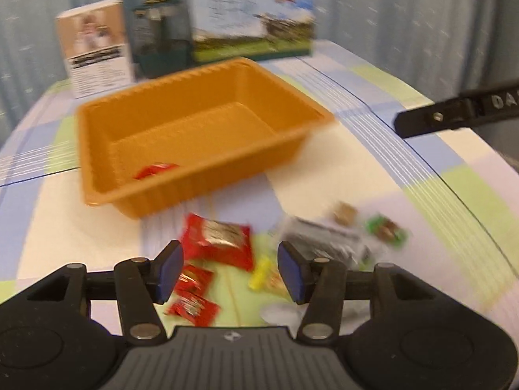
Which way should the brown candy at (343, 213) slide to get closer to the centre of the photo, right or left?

Left

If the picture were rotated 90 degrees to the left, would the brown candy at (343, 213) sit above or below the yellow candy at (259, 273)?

Above

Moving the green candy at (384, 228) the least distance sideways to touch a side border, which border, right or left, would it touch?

Right

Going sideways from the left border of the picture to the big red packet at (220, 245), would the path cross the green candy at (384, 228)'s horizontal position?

No

